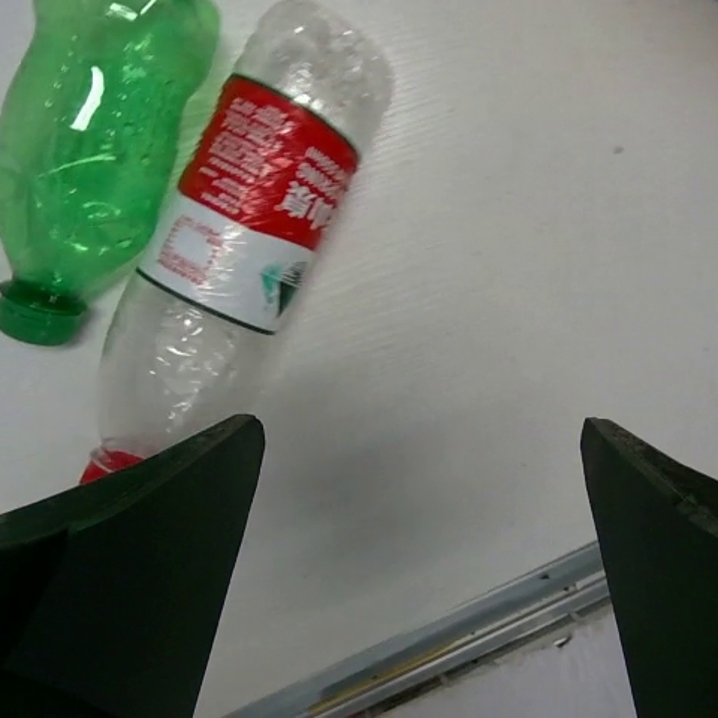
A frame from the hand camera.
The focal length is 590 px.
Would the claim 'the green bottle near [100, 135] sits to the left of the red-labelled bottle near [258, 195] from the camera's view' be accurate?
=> yes
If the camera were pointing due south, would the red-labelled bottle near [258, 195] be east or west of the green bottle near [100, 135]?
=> west
